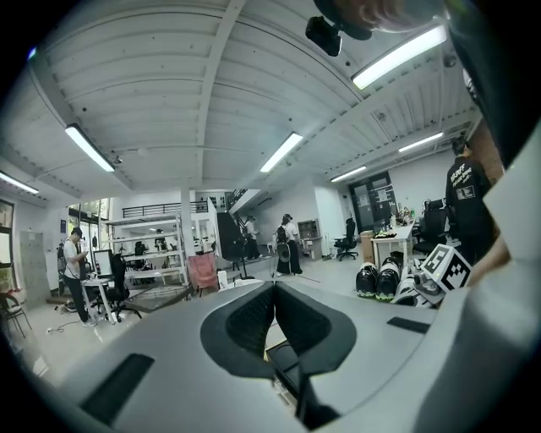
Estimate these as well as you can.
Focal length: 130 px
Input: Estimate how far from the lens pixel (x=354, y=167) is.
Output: It's roughly 140.7 in from the lens.
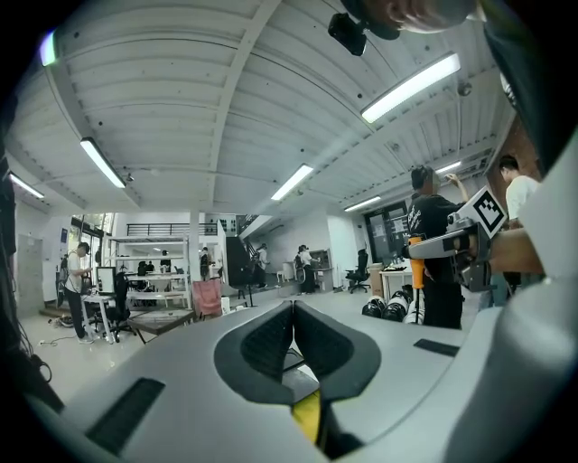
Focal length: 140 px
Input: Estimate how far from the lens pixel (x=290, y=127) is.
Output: It's roughly 64.3 in from the lens.
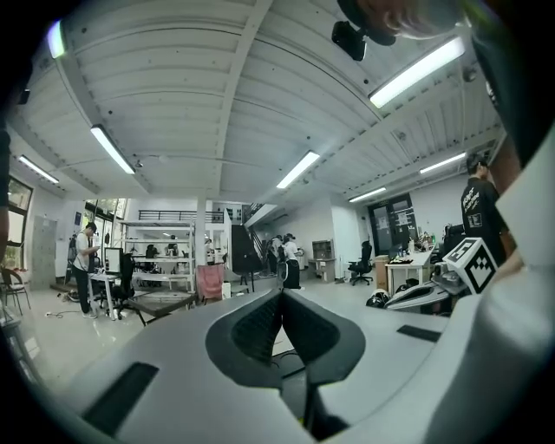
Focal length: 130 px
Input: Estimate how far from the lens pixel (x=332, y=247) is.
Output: It's roughly 157.3 in from the lens.
